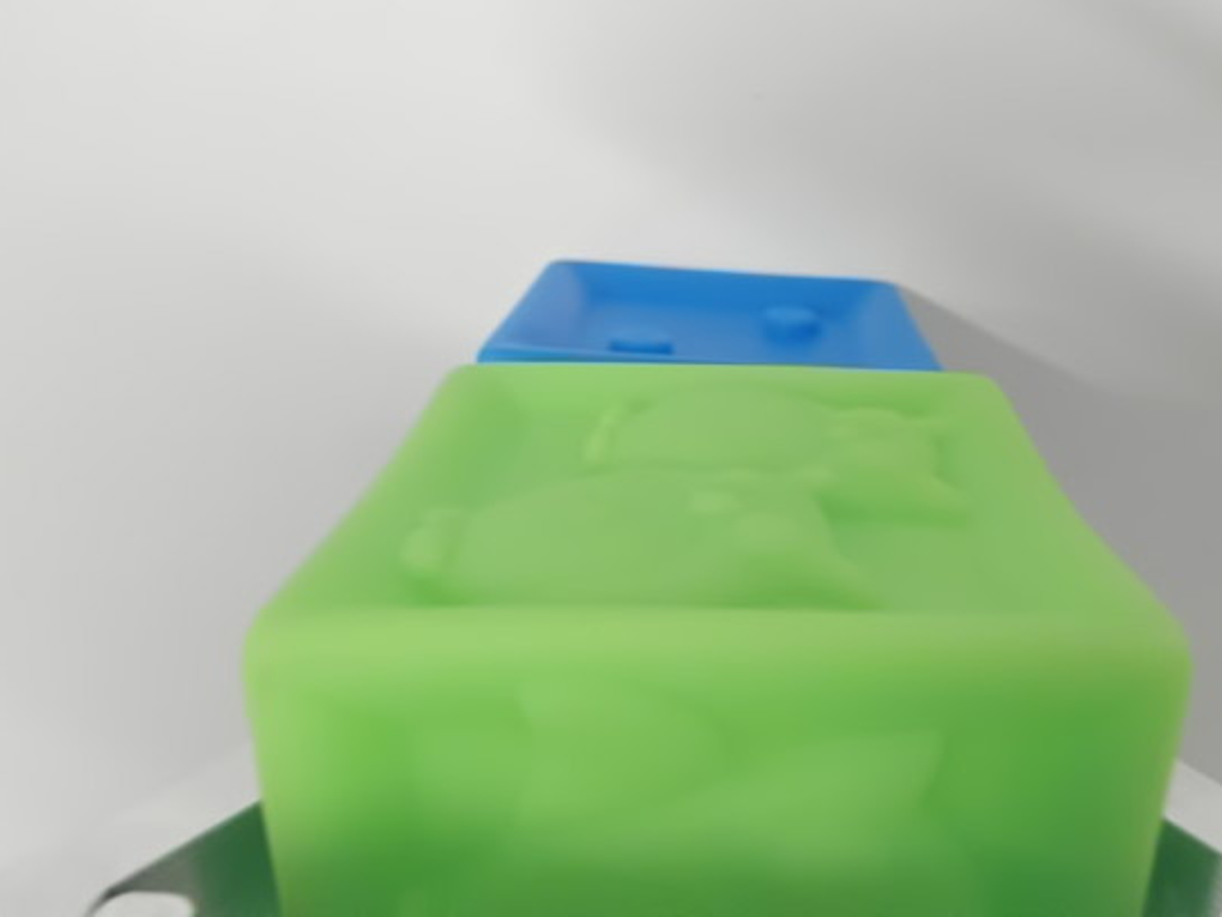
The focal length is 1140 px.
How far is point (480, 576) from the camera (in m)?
0.074
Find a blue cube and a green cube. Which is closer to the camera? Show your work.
Blue cube: at (589, 311), depth: about 15.6 cm
Green cube: at (659, 639), depth: about 6.9 cm
Compare the depths: 6.9 < 15.6
Closer to the camera: green cube
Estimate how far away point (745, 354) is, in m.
0.141
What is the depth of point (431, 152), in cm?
16.8
